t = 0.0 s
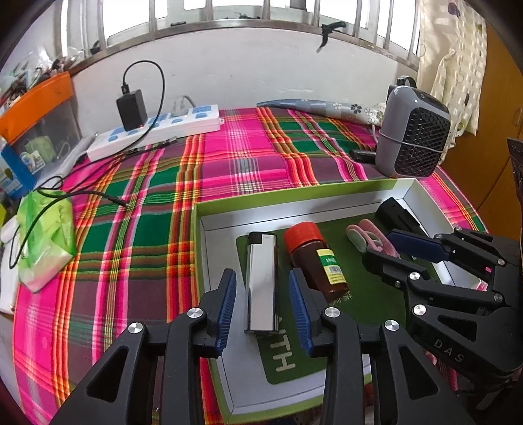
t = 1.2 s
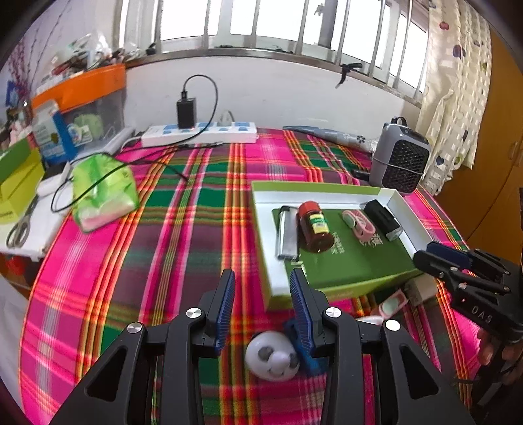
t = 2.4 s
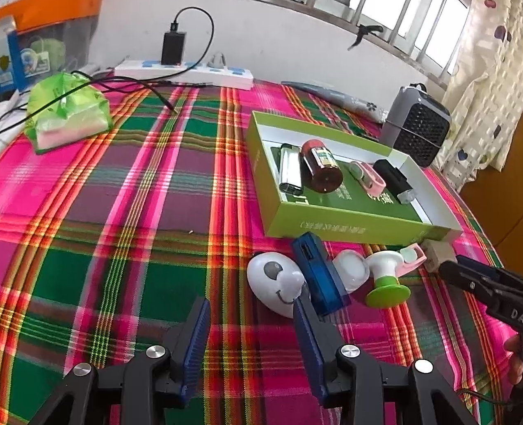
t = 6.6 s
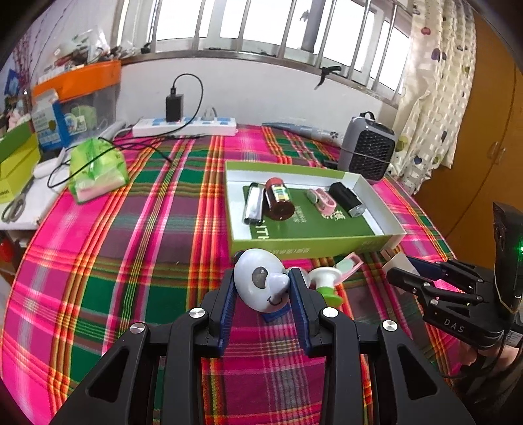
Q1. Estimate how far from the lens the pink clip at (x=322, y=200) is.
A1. ~27.2 cm

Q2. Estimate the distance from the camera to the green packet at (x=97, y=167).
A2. ~20.9 cm

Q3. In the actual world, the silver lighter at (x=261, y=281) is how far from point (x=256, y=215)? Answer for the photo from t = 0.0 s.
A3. ~5.9 cm

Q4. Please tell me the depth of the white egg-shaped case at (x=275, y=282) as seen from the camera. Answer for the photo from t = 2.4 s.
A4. ~13.2 cm

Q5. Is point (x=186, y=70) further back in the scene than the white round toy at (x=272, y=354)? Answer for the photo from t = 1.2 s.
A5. Yes

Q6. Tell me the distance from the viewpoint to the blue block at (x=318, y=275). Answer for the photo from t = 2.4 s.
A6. ~14.4 cm

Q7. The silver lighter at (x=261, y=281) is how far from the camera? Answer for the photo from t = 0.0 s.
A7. ~13.3 cm

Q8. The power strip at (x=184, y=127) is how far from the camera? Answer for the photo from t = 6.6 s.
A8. ~39.9 cm

